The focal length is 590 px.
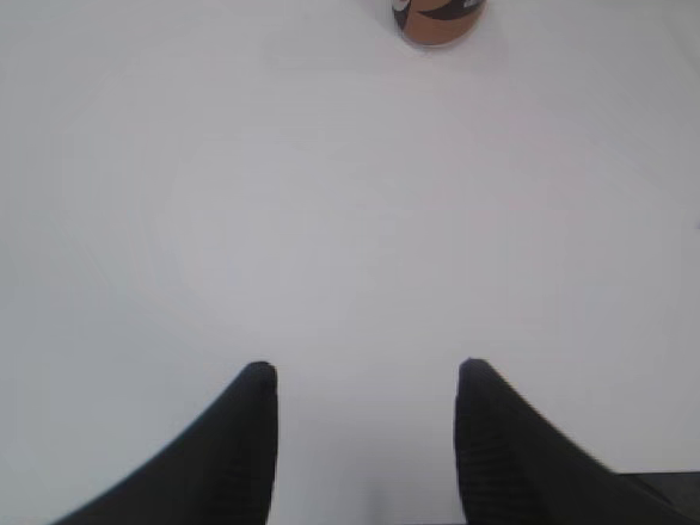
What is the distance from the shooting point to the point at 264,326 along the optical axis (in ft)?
1.116

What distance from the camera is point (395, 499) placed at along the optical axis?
327mm

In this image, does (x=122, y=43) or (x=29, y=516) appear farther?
(x=122, y=43)

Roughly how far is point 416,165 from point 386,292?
0.268 feet

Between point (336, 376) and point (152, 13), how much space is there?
25.4cm

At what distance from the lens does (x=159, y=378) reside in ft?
1.093

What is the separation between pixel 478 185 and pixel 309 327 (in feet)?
0.440

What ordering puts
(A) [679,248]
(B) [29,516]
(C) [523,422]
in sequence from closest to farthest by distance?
(C) [523,422] < (B) [29,516] < (A) [679,248]

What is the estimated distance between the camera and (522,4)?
38.2 cm

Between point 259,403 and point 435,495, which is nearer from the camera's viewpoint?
point 259,403

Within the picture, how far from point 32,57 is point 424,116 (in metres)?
0.244

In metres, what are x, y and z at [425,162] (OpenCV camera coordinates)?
(0.047, -0.062, 0.361)

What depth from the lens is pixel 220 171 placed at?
0.355 meters

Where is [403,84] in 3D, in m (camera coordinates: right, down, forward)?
(0.034, -0.113, 0.369)

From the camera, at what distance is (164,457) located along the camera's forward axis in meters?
0.083

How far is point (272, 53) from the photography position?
370 mm

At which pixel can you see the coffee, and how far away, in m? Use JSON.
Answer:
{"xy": [442, 1], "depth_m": 0.325}

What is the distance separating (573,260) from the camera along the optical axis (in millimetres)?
353
